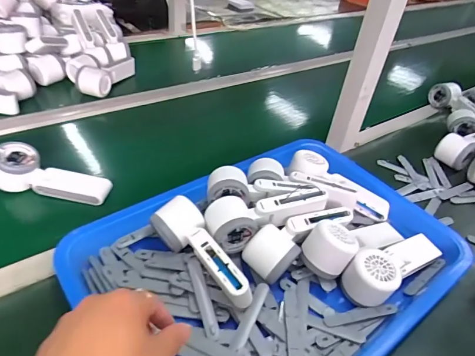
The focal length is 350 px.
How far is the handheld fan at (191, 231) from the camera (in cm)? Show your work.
Edges: (164, 204), (244, 309)
Physical size: about 15.9 cm
Size in the image = sqrt((244 - 164)^2 + (309 - 204)^2) = 132 px
Distance from the camera = focal length * physical size / size in the image = 350 * 15.9 / 132 = 42.2 cm
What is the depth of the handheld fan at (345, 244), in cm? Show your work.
Edges: (308, 268), (387, 222)
Physical size: about 12.1 cm
Size in the image = sqrt((387 - 308)^2 + (268 - 222)^2) = 91 px
Distance from the camera = focal length * physical size / size in the image = 350 * 12.1 / 91 = 46.5 cm
